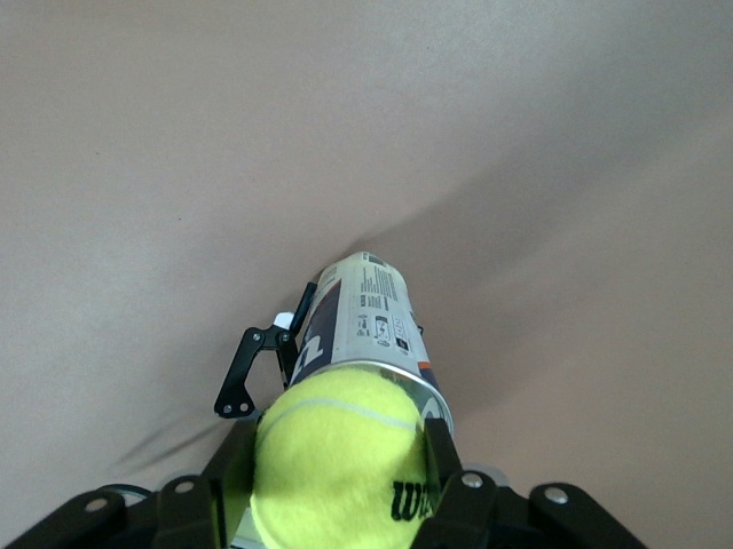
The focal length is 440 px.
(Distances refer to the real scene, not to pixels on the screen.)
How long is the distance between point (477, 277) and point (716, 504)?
37.4 cm

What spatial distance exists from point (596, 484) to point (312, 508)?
1.437ft

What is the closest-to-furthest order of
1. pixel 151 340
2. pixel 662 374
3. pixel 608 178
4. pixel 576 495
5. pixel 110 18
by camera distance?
pixel 576 495
pixel 110 18
pixel 608 178
pixel 151 340
pixel 662 374

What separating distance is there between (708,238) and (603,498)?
0.918 ft

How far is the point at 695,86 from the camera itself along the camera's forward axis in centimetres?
34.7

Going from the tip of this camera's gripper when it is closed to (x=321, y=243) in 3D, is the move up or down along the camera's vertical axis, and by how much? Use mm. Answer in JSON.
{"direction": "up", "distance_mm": 88}

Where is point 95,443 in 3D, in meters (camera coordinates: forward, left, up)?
(0.414, 0.258, -0.158)

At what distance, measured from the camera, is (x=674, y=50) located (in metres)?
0.339

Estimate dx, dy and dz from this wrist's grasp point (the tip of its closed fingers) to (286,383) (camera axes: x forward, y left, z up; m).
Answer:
(0.117, 0.041, -0.008)

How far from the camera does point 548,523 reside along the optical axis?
0.098 metres

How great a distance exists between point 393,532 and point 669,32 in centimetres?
40.0

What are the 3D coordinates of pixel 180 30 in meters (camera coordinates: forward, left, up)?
(0.323, 0.139, 0.181)

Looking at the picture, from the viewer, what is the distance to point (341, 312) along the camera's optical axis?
0.229 meters

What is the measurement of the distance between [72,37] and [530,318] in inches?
16.81

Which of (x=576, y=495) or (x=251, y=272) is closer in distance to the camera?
(x=576, y=495)

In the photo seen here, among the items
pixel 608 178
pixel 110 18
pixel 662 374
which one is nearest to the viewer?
pixel 110 18

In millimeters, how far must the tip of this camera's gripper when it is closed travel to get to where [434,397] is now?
43

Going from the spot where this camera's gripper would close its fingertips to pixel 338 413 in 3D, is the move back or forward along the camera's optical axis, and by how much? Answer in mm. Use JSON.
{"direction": "back", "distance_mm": 28}

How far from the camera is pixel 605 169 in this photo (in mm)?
363

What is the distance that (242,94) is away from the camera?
0.336m

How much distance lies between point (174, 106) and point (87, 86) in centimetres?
6.5

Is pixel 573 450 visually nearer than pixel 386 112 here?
No

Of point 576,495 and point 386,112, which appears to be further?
point 386,112

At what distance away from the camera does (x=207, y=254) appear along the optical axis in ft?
1.211

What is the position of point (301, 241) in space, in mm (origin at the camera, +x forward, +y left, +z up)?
(370, 56, 29)

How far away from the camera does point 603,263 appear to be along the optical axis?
38.5cm

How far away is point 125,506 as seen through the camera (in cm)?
10.8
